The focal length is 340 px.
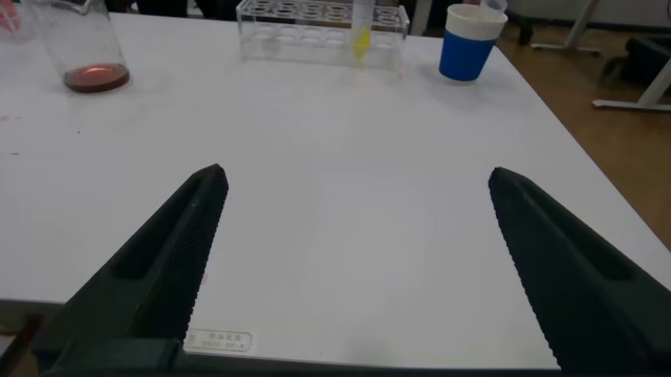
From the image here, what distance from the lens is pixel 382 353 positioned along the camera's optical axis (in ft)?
0.694

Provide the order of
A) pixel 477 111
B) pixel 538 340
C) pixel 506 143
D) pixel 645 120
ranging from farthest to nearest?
1. pixel 645 120
2. pixel 477 111
3. pixel 506 143
4. pixel 538 340

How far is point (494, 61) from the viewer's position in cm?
55.9

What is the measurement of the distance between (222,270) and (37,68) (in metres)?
0.439

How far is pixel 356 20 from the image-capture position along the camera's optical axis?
0.473m

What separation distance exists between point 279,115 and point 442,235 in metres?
0.233

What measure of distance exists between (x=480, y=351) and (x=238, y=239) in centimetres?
18.9

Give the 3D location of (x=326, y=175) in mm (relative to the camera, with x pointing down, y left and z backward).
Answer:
(-16, 6, -331)

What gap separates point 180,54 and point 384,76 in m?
0.306

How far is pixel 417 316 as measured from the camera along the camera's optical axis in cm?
23.1

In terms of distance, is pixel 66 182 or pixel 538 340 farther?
pixel 66 182

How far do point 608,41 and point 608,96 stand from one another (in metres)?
1.245

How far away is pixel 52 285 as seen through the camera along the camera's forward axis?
0.231 m

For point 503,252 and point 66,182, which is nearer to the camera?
point 503,252

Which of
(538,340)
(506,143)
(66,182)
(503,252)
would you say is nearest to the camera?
(538,340)

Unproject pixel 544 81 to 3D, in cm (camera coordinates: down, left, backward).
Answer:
(-73.9, -140.9, -224.6)

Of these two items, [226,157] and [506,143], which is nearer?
[226,157]

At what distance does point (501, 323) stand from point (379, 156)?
19.2 cm

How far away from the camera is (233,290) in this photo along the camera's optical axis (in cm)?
23.6

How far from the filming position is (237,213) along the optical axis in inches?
11.37

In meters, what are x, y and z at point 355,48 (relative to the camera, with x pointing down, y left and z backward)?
(-0.209, -0.033, -0.495)

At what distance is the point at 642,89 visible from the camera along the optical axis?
224.2 centimetres

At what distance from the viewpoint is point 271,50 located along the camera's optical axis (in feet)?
1.691
